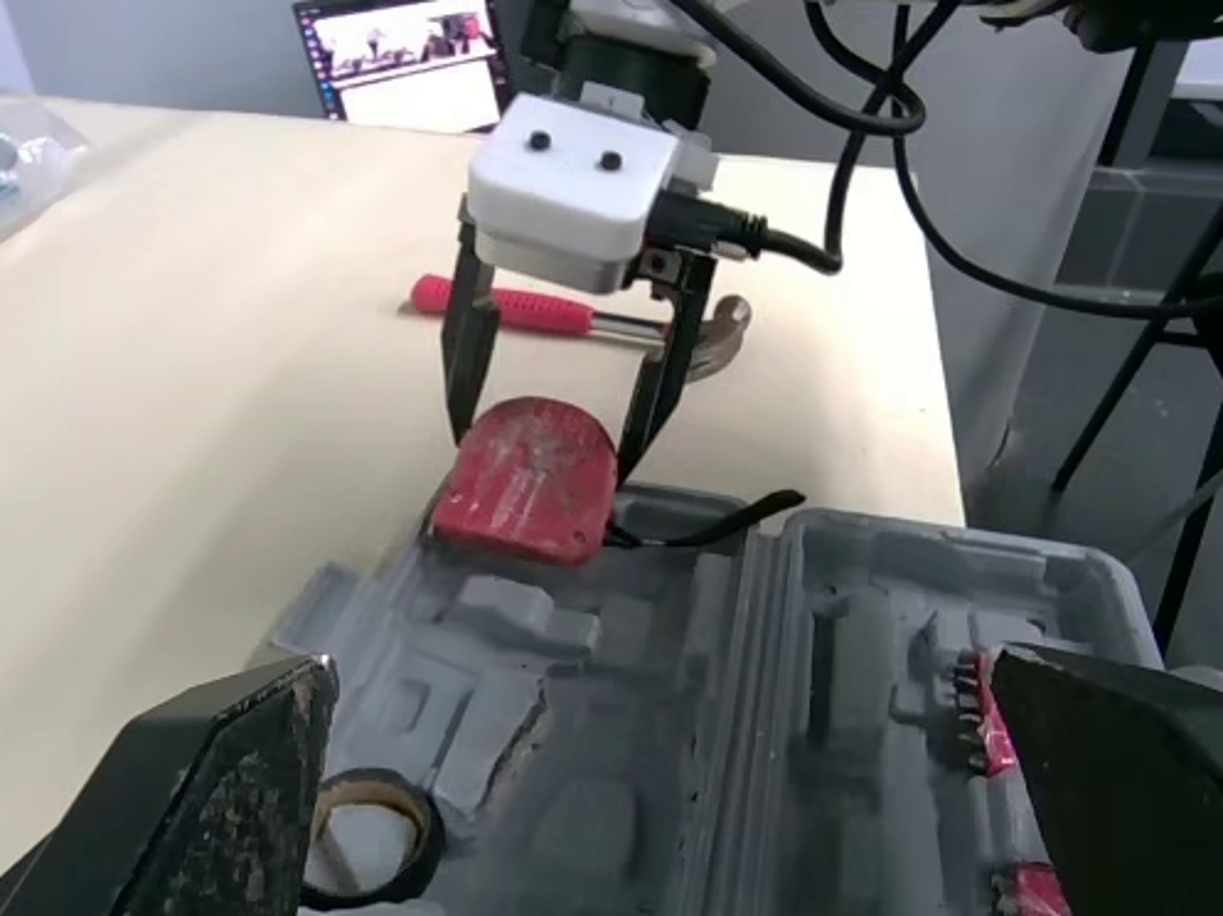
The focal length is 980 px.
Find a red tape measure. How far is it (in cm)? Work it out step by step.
Pixel: (527, 481)
Edge pixels: (455, 459), (614, 495)
Apparent size = sqrt((614 - 455)^2 + (495 - 459)^2) = 163 px
Actual size: about 5.5 cm
Depth = focal length * actual size / apparent size = 980 * 5.5 / 163 = 33.1 cm
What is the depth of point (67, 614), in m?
0.328
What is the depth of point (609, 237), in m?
0.232
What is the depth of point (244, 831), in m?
0.076
